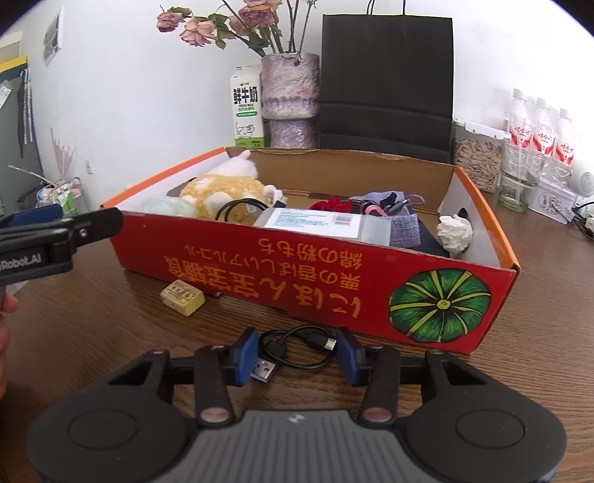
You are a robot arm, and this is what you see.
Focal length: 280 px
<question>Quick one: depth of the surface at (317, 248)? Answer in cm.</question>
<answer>14.3 centimetres</answer>
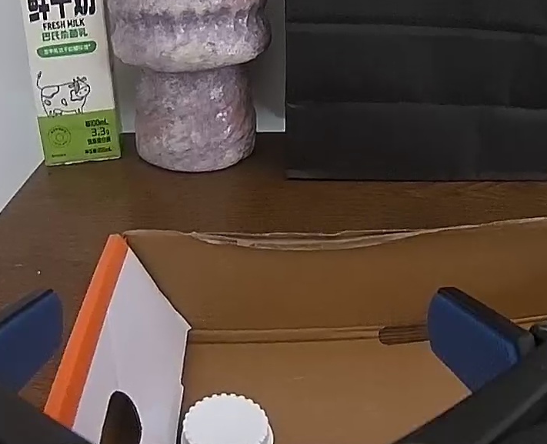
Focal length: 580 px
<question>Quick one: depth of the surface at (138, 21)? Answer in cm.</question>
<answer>40.7 centimetres</answer>
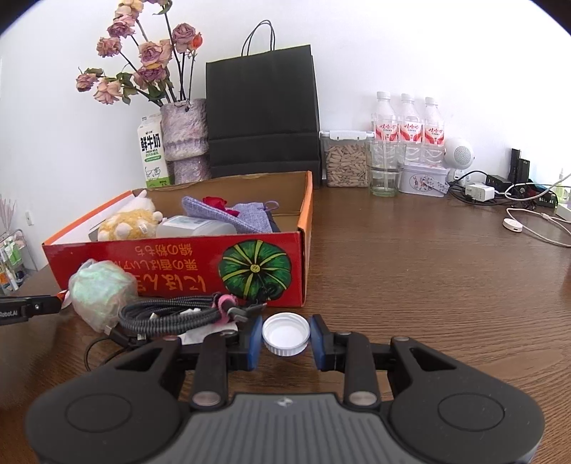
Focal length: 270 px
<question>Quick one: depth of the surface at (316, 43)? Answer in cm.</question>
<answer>48.7 centimetres</answer>
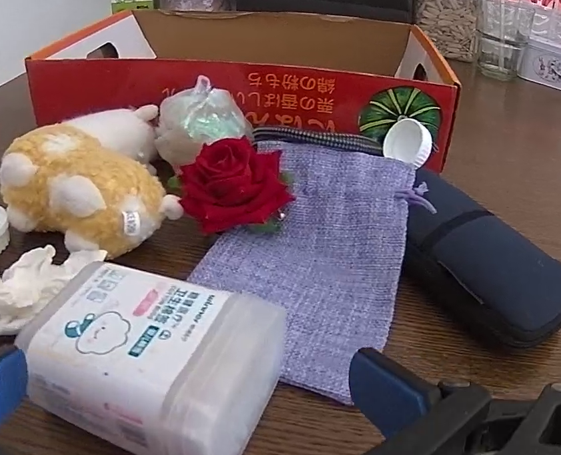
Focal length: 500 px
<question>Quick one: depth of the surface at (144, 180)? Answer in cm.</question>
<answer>24.0 centimetres</answer>
